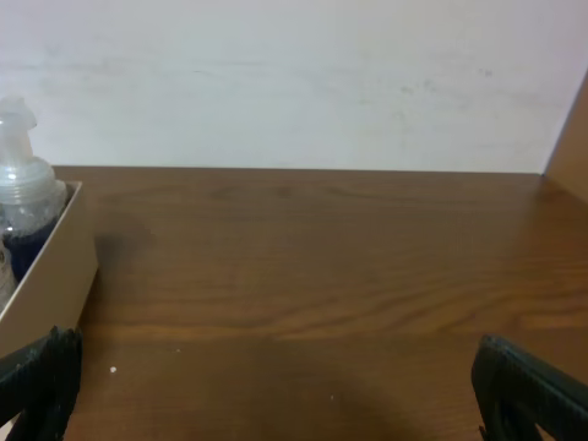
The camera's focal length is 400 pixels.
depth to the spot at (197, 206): 504 mm
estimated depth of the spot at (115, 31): 498 mm
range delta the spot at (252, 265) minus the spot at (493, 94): -209 mm
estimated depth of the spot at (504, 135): 656 mm
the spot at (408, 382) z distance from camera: 301 mm
